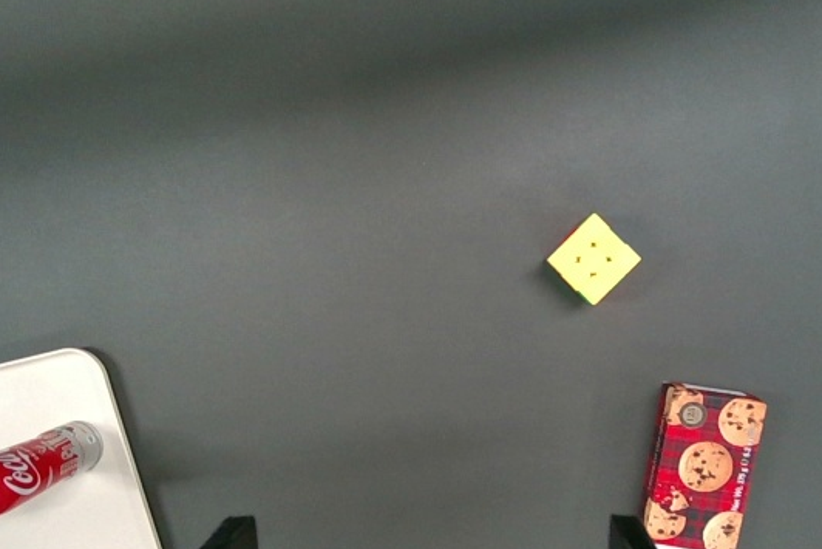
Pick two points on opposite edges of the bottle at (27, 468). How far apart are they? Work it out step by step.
Actual span ≈ 4.8 cm
Opposite edges: (18, 445), (38, 493)
Span in pixels = √((38 - 18)² + (493 - 445)²) = 52 px
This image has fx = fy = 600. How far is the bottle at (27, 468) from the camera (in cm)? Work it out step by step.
Depth = focal length × actual span / span in pixels = 600 × 4.8 / 52 = 55.4 cm
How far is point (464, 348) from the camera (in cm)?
57.9
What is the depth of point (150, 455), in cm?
61.3
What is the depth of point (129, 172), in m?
0.58
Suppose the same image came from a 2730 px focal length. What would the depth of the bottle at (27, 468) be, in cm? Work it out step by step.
Depth = focal length × actual span / span in pixels = 2730 × 4.8 / 52 = 252.0 cm
